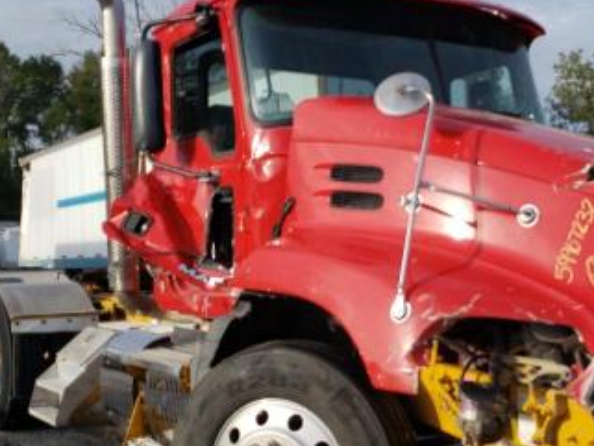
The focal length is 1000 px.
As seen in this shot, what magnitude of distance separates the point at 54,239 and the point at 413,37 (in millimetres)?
7566

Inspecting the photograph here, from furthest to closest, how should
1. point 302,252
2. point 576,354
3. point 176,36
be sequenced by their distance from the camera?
point 176,36, point 302,252, point 576,354

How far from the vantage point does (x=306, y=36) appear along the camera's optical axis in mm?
5004

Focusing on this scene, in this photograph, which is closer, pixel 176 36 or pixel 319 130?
pixel 319 130

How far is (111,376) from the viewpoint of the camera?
6.02 metres

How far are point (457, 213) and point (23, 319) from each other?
459 centimetres

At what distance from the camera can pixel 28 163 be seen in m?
13.3

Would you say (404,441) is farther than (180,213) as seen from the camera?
No

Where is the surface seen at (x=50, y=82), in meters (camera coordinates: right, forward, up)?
(-15.90, 67.77, 9.13)

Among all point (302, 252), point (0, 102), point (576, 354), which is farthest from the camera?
point (0, 102)

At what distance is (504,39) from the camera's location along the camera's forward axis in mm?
5419

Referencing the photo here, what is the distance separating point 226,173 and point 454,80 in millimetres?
1259

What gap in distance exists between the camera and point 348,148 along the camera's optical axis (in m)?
4.29

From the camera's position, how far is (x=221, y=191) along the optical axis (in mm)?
5274

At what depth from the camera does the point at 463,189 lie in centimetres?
381

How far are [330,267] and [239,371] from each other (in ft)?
2.08

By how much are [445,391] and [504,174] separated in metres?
0.84

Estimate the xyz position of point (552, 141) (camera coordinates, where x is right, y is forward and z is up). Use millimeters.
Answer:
(1009, 3902, 324)

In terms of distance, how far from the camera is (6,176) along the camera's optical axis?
199ft

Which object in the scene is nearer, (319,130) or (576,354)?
(576,354)

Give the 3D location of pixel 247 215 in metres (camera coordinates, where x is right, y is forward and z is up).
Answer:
(-0.24, 5.01, 0.04)

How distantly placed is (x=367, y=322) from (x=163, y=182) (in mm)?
2327

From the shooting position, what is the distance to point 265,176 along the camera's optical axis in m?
4.83
